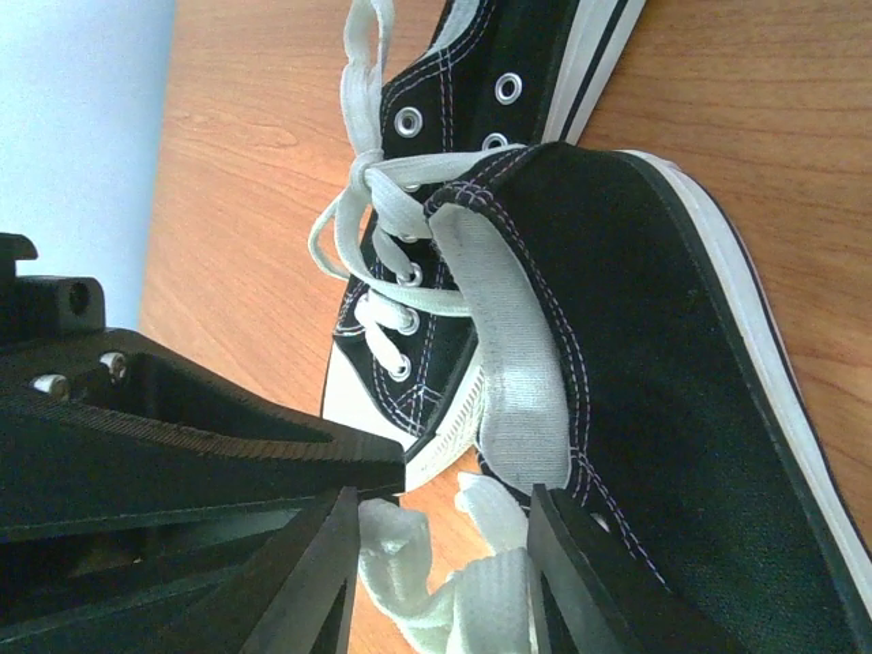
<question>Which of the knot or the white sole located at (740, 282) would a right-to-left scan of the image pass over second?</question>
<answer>the knot</answer>
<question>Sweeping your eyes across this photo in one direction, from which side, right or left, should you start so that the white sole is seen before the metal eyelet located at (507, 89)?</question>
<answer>right</answer>
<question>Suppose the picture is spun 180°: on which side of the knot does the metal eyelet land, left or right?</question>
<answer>left</answer>
